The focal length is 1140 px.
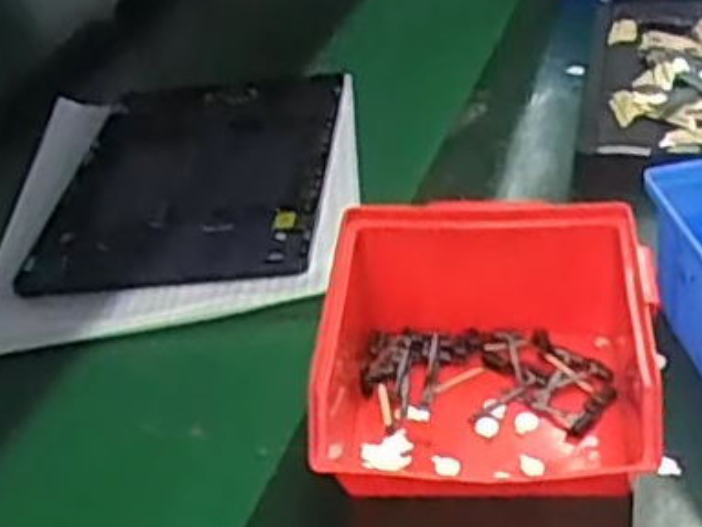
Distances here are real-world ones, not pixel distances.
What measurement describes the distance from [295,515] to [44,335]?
0.653 feet

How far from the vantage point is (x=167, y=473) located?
0.482 meters

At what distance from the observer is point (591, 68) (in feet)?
2.378

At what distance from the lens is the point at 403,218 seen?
47.8 centimetres

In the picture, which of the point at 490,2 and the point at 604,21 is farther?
the point at 490,2

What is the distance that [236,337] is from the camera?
21.41 inches

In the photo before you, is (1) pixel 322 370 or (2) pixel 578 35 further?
(2) pixel 578 35

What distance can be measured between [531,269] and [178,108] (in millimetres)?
358

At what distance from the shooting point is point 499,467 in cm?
43.1

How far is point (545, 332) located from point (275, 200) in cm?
20.4

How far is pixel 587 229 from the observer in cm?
46.8

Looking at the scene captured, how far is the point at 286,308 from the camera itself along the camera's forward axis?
0.552 metres

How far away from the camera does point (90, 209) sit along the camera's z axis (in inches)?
26.14

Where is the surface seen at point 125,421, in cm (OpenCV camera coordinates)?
(-10.0, 7.0, 51.4)

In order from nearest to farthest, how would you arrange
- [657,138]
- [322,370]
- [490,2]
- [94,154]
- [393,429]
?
[322,370] < [393,429] < [657,138] < [94,154] < [490,2]

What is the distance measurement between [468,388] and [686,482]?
0.096 metres

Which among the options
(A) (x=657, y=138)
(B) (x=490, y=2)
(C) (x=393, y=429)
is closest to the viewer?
(C) (x=393, y=429)

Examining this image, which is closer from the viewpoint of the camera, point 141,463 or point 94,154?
point 141,463

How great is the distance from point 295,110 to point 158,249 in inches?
6.39

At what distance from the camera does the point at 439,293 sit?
1.625ft

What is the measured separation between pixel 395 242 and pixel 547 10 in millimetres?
389

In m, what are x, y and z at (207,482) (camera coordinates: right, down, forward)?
(-0.058, 0.089, 0.470)

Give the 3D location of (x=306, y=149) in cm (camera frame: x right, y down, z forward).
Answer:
(-2.7, -6.8, 68.9)
